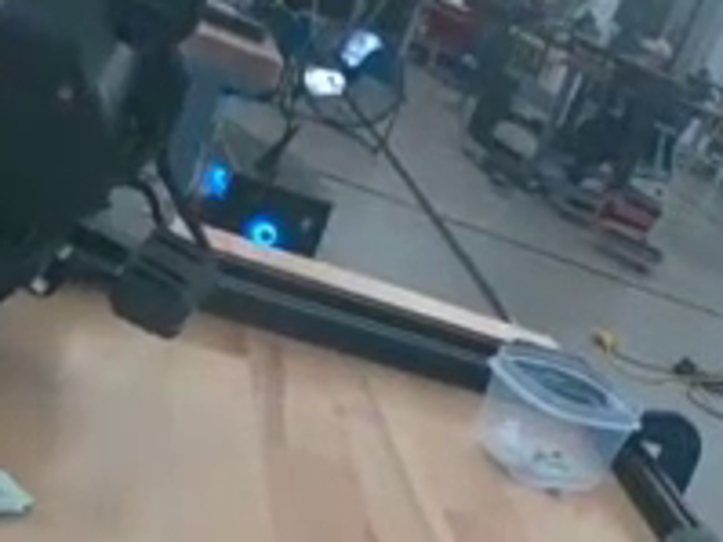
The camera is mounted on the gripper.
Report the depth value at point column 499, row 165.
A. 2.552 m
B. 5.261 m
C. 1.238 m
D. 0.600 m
B. 5.261 m
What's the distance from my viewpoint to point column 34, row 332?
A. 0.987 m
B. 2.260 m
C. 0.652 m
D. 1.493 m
C. 0.652 m
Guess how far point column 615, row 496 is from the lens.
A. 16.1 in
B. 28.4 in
B. 28.4 in
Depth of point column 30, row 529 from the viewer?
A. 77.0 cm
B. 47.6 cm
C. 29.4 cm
B. 47.6 cm
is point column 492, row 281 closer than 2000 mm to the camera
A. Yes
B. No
B. No
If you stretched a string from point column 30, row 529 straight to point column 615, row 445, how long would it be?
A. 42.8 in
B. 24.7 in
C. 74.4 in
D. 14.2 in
D. 14.2 in
